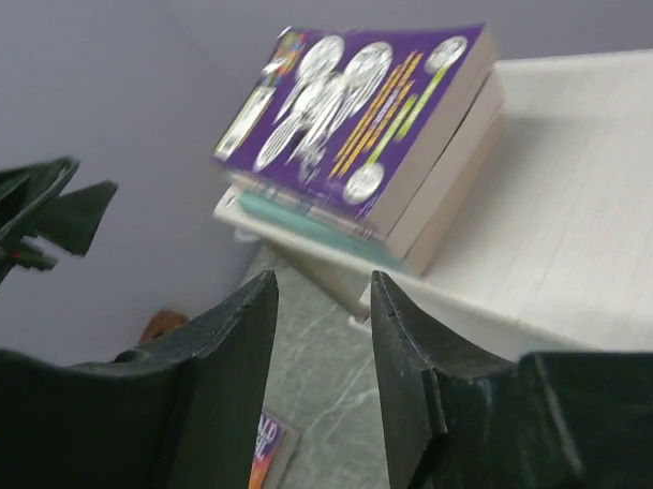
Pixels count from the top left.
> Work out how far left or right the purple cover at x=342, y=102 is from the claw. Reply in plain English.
From here, 0.7 cm right.
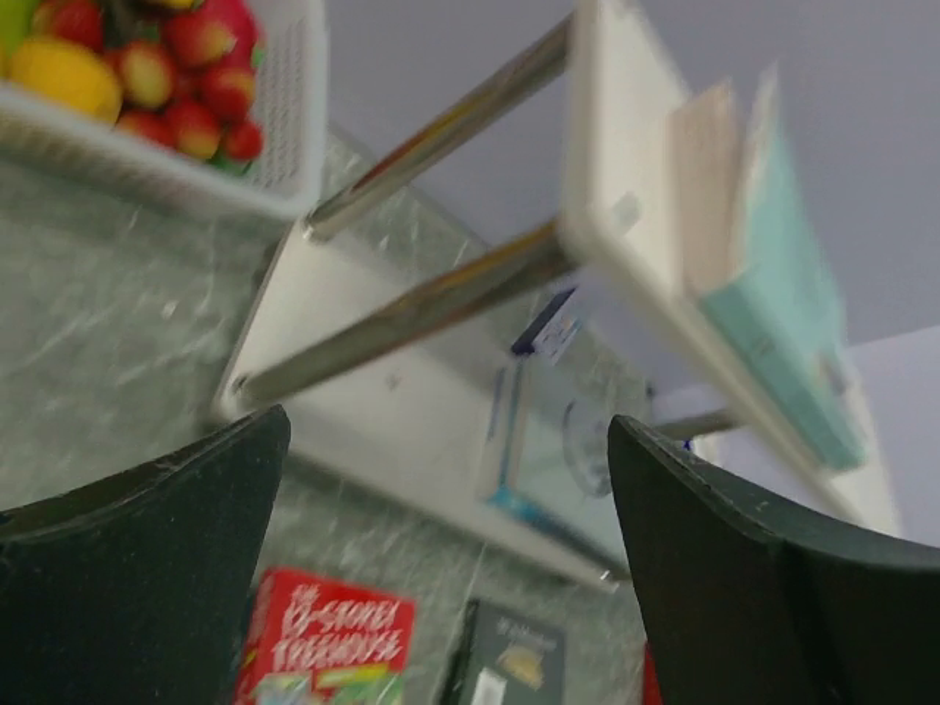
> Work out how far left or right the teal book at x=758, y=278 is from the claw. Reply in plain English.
From here, 12.5 cm right.
